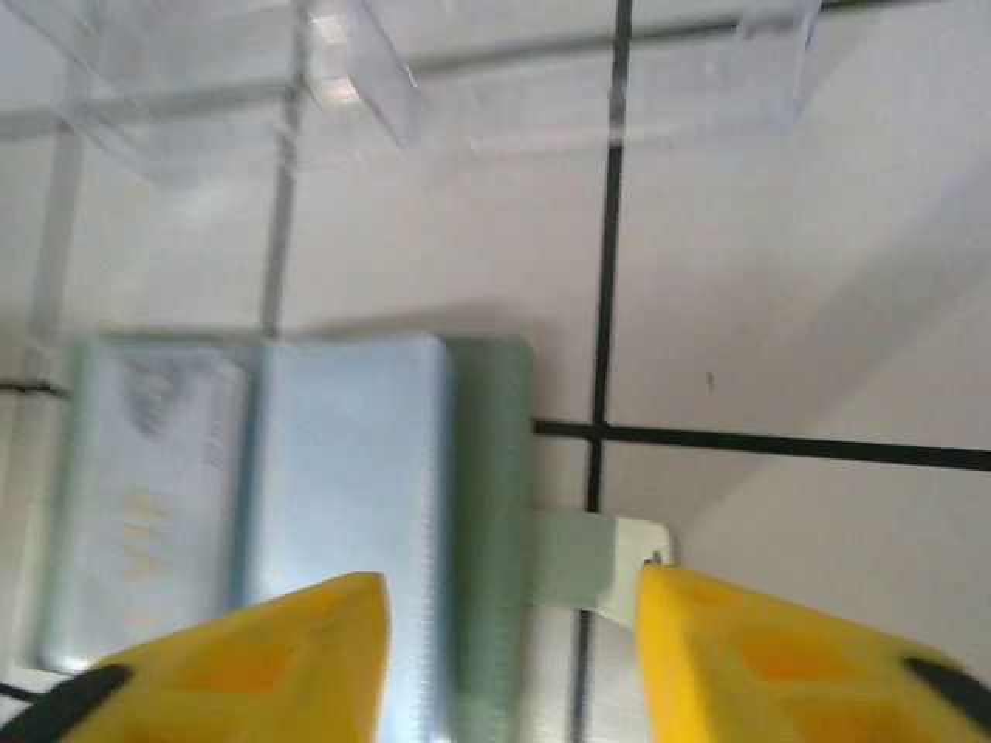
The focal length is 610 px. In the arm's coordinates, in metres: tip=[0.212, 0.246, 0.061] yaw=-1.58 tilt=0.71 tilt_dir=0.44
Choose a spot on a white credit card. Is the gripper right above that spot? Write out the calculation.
White credit card: at (143, 556)
Where the gripper would land: (586, 560)
Error right in the picture ≈ -0.130 m
Error up in the picture ≈ -0.002 m
Picture right, in the arm's axes = (cos(yaw), sin(yaw)) = (cos(-1.58), sin(-1.58)) = (-0.009, -1.000)
Picture up, in the arm's axes = (-sin(yaw), cos(yaw)) = (1.000, -0.009)
Move = error right × picture right + error up × picture up = -0.130 × (-0.009, -1.000) + (-0.002) × (1.000, -0.009) = (-0.001, 0.130) m
New position = tip + move = (0.212, 0.246) + (-0.001, 0.130) = (0.211, 0.376) m
Length of the move = √((-0.001)² + 0.130²) = 0.130 m
Lined up (within 0.02 m)? 0.130 ≥ 0.02, so no
